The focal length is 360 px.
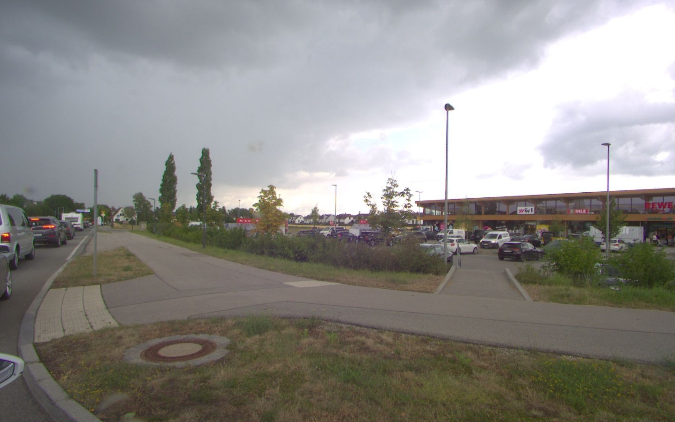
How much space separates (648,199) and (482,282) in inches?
2539

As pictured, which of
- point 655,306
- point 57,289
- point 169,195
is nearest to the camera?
point 655,306

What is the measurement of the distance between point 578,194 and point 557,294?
66.4 m

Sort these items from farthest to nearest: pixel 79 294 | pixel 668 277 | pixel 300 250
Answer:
1. pixel 300 250
2. pixel 668 277
3. pixel 79 294

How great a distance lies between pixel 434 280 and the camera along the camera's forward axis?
937 centimetres

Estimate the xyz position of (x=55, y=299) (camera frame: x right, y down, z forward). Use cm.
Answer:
(-524, 157, 671)

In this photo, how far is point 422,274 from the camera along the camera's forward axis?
35.3 ft

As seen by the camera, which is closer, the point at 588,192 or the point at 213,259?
the point at 213,259

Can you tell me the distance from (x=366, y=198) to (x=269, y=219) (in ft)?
37.9

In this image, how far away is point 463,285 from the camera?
9160 mm

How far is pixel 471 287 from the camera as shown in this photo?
9.01 metres

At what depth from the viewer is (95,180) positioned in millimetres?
9133

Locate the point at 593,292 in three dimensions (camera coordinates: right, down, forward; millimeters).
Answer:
(5306, 1615, 7329)

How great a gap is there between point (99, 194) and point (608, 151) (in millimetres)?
30524

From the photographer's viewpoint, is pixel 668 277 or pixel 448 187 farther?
pixel 448 187

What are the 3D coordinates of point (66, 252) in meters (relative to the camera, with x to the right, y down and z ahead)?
(-11.94, 1.78, 15.94)

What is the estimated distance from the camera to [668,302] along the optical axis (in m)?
6.56

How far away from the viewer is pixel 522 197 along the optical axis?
70.1 metres

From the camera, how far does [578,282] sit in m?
9.87

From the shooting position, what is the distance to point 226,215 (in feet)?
129

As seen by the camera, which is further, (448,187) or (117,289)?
(448,187)

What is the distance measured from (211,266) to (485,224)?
2683 inches

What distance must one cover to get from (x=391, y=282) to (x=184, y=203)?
158 ft
